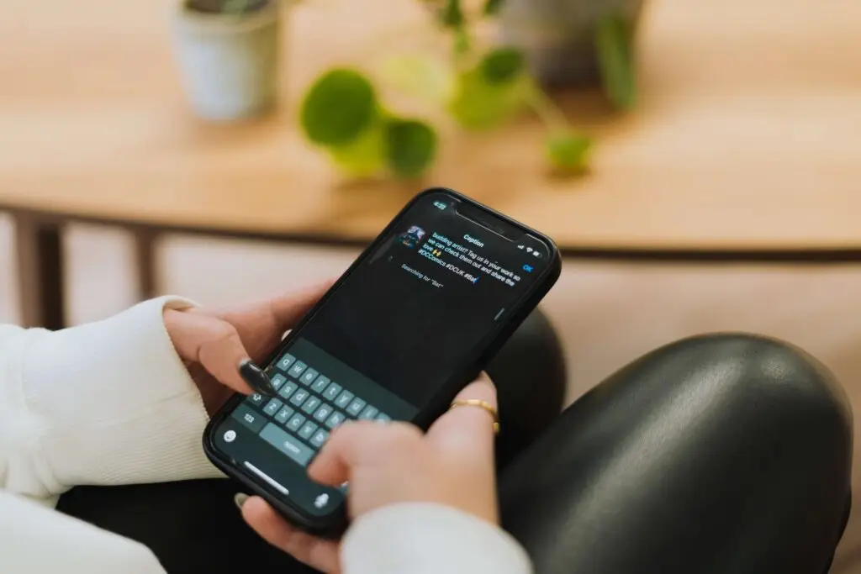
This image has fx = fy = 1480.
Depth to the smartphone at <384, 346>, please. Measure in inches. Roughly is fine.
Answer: 20 inches
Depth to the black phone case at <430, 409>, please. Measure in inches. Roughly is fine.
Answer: 19 inches
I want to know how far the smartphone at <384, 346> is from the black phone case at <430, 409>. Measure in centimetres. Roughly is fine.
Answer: 3 centimetres
